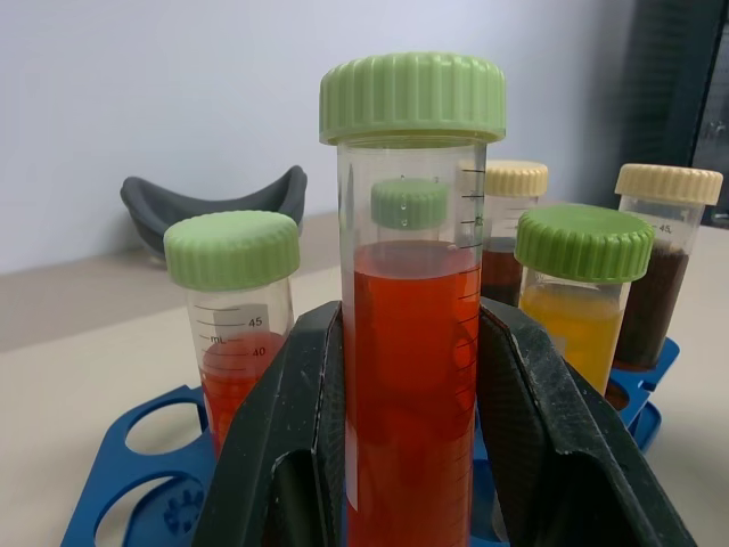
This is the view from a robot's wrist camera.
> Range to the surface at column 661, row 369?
0.184 m.
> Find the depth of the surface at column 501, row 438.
0.075 m.
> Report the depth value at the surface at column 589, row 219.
0.131 m.
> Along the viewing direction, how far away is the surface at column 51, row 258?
0.455 m.
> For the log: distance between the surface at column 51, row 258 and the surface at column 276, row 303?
0.438 m.
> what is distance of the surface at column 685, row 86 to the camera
0.873 m.
